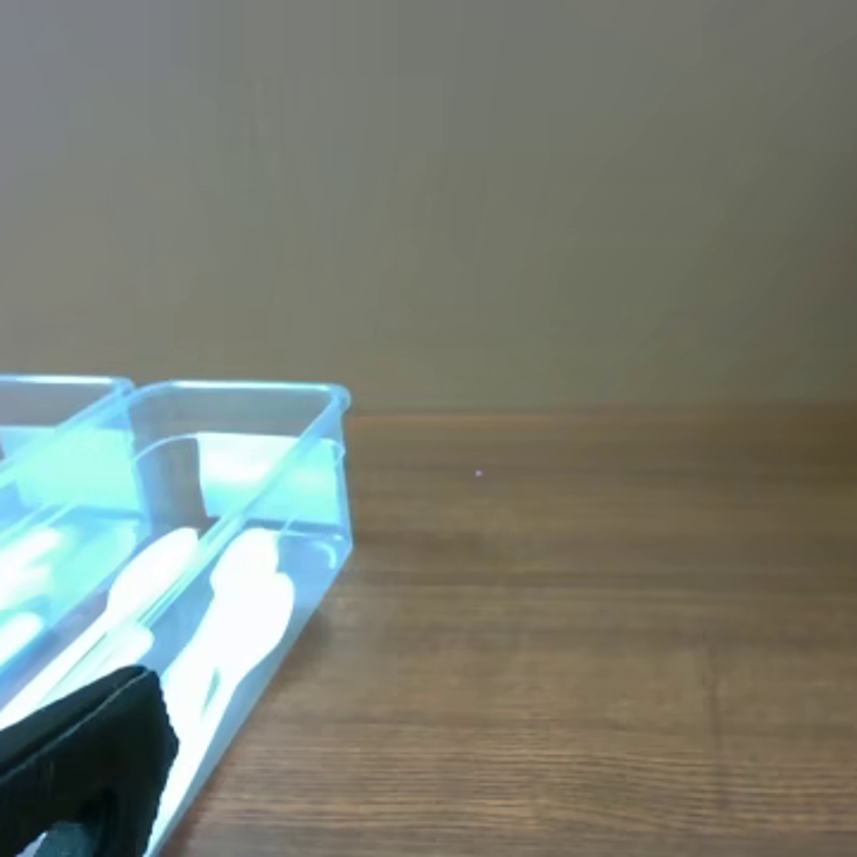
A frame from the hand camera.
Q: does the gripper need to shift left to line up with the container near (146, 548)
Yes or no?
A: Yes
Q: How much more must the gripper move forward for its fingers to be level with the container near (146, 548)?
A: Approx. 12.2 in
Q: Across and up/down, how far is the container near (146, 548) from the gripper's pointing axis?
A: Left by 9.4 in, down by 7.3 in
